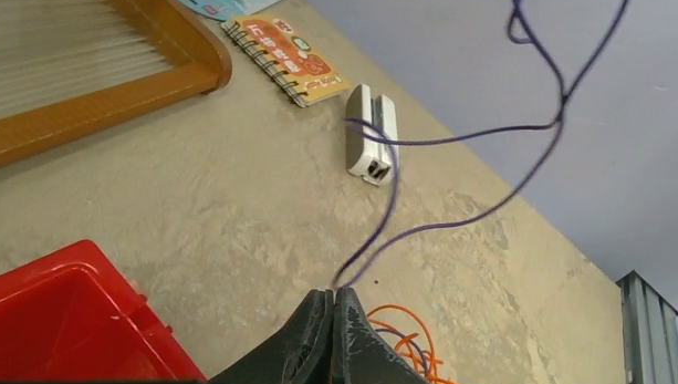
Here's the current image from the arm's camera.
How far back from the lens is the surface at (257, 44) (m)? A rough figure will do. 0.42 metres
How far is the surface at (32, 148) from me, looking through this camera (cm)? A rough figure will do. 24 centimetres
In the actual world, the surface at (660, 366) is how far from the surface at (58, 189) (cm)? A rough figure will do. 57 centimetres
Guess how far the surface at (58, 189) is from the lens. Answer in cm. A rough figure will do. 26 centimetres
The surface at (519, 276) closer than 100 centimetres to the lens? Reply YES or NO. YES
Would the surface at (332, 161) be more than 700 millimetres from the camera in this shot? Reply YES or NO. NO
